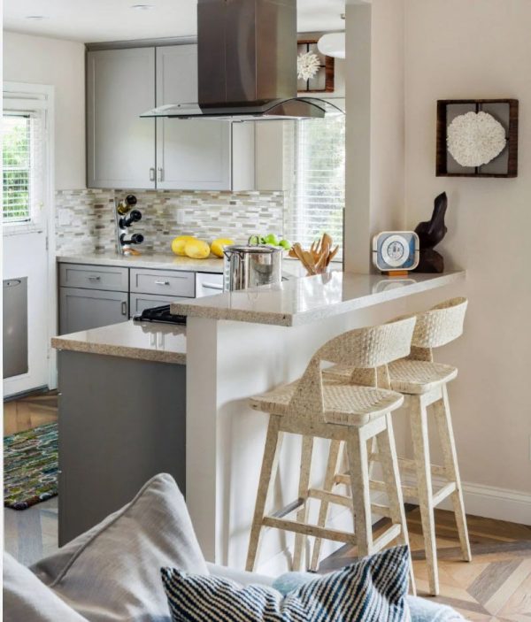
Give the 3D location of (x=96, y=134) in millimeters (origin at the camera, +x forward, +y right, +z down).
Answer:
(6609, -1220, -1274)

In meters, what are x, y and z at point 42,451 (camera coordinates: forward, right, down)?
(5.01, -1.21, 0.77)

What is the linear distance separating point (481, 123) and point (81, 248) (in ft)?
12.0

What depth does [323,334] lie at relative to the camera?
3.63 meters

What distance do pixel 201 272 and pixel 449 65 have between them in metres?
2.36

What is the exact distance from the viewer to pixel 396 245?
387 centimetres

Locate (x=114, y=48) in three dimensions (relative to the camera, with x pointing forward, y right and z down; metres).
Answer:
(6.48, -1.06, -1.85)

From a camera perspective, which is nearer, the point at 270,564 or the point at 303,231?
the point at 270,564

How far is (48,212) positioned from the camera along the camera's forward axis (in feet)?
21.0

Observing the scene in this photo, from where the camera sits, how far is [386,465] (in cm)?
309

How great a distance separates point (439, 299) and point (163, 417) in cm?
153

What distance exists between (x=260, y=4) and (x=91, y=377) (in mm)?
1860

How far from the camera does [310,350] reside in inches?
139

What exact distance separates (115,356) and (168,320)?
471 millimetres

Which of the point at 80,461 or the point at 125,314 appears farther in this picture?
the point at 125,314

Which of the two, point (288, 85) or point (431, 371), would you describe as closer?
point (431, 371)

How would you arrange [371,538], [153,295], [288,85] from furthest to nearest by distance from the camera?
[153,295] > [288,85] > [371,538]

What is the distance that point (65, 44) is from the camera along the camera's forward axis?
6.45m

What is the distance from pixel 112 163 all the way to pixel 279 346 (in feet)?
11.9

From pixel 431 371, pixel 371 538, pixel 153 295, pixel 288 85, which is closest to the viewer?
pixel 371 538

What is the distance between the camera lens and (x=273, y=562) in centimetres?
332

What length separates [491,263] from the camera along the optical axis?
3.99 meters

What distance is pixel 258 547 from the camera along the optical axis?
3.05 m
